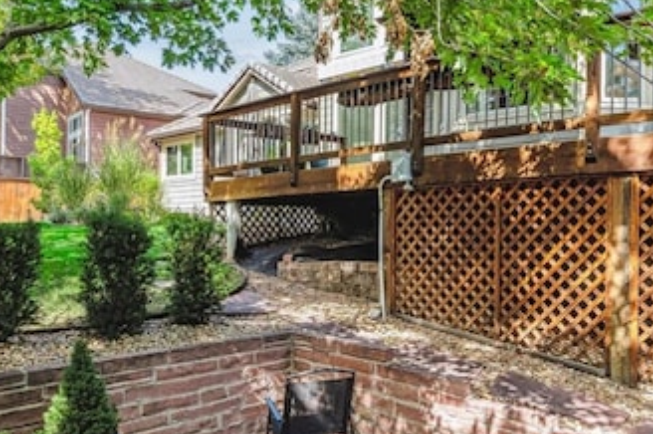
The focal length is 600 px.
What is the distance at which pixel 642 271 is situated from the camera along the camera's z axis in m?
5.18

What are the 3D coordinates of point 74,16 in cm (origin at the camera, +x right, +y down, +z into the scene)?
(-202, -162, 488)

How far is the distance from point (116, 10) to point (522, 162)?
4014 millimetres

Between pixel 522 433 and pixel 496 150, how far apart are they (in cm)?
284

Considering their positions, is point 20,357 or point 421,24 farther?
point 20,357

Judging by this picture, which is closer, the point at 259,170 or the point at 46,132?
the point at 259,170

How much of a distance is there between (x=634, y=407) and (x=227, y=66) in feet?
16.9

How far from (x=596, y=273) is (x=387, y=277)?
249 centimetres

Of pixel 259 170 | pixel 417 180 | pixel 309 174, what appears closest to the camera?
pixel 417 180

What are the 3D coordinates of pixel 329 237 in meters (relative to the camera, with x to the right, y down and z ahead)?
(0.08, 0.39, 11.85)

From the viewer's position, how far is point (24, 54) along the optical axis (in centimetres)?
519

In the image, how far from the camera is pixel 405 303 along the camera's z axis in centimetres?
706

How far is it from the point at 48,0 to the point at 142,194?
27.9ft

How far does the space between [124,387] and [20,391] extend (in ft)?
2.58

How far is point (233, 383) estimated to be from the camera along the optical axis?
5.80m

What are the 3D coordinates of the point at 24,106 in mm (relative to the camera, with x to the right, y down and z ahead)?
(-12050, -4485, 24522)

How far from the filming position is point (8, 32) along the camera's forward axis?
475 centimetres

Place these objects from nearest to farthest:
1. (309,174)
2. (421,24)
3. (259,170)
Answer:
(421,24) < (309,174) < (259,170)

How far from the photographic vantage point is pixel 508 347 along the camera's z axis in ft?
19.9

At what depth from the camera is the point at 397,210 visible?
7.21 metres

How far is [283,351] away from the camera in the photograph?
6103 mm

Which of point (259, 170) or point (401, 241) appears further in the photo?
point (259, 170)

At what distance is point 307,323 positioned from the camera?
672 cm
